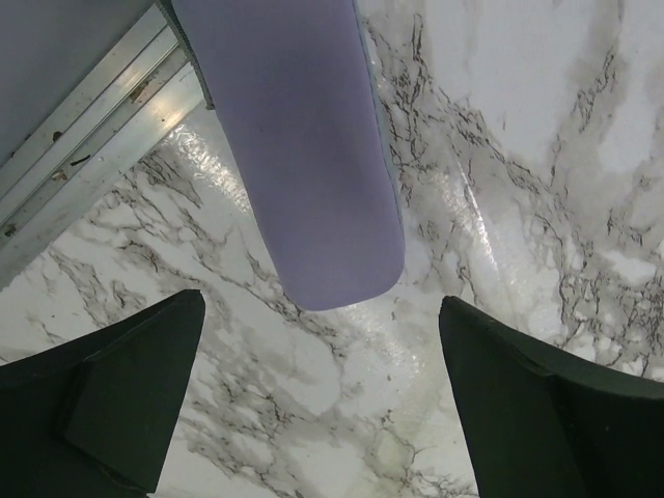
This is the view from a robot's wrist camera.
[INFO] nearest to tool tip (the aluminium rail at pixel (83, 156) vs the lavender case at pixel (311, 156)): lavender case
